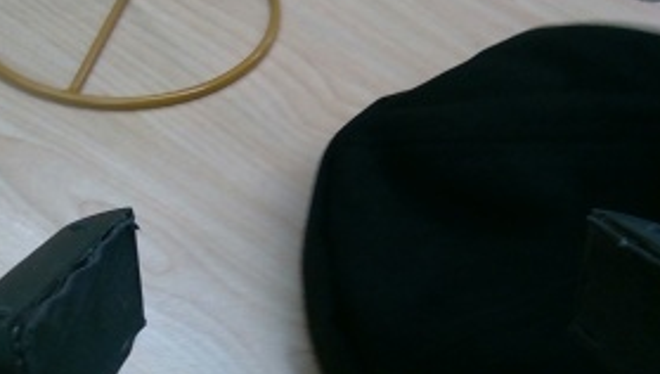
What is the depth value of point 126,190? About 201 millimetres
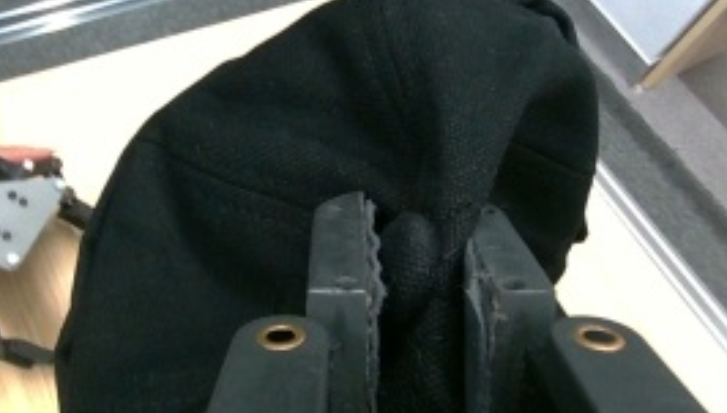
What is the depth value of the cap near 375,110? About 118 millimetres
